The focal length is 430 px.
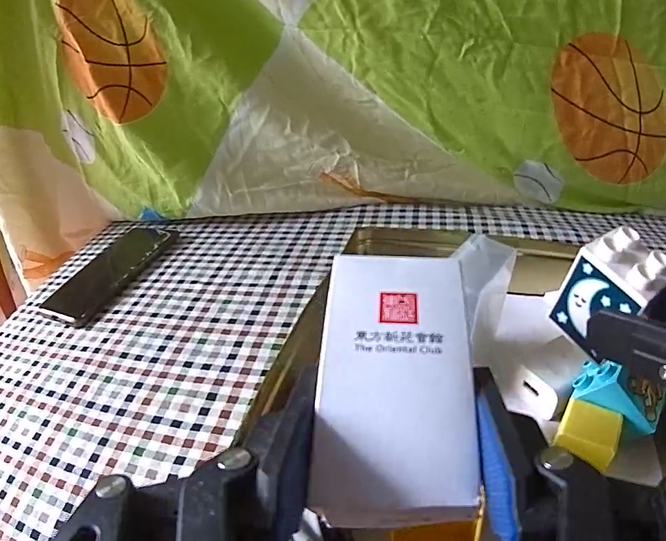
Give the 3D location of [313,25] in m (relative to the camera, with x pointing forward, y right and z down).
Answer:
(0.340, -0.024, -0.222)

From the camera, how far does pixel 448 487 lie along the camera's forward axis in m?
0.085

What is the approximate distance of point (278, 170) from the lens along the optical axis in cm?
42.3

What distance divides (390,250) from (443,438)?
0.200 m

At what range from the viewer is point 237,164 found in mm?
417

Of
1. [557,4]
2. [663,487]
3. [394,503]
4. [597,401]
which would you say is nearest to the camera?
[663,487]

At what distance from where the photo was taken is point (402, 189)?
0.437 meters

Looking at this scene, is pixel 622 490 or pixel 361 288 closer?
pixel 622 490

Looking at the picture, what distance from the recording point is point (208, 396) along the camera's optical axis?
238 mm

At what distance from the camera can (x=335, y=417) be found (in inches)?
3.88

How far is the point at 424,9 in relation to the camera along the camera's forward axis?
31.1 centimetres

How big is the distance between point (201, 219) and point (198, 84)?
15.3 centimetres

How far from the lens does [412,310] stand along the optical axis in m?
0.116

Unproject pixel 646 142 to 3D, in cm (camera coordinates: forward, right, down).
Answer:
(33.7, 32.2, -13.8)

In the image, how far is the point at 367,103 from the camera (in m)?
0.382

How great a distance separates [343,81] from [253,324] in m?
0.238

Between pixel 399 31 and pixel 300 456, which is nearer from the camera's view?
pixel 300 456

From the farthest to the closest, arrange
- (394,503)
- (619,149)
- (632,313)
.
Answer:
(619,149)
(632,313)
(394,503)

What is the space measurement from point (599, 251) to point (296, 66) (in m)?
0.335

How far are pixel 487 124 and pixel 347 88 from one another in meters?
0.138

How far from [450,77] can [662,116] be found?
0.236 m

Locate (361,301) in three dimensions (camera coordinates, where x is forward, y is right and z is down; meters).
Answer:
(0.120, 0.008, 0.009)

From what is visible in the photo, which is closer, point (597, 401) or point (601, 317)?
point (601, 317)
